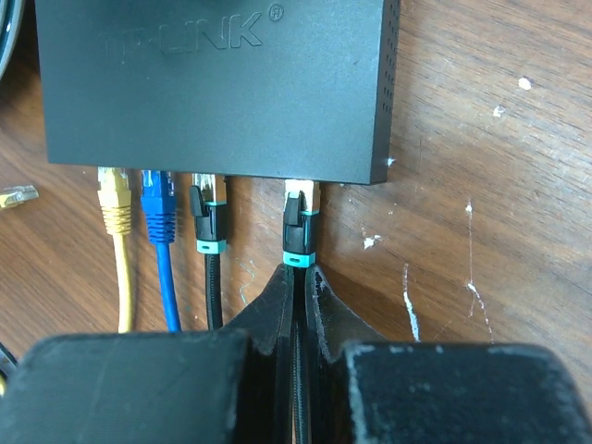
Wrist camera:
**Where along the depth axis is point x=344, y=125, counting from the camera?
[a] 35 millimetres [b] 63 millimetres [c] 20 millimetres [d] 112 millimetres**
d

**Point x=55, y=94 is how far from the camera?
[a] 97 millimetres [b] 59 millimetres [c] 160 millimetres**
c

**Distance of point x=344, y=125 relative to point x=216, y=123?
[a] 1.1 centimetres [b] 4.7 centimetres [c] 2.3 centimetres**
b

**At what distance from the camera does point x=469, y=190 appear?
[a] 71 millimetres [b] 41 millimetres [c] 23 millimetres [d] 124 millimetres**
d

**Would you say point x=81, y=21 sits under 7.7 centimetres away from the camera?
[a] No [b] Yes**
a

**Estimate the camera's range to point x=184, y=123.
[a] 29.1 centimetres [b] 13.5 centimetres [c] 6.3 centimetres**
b

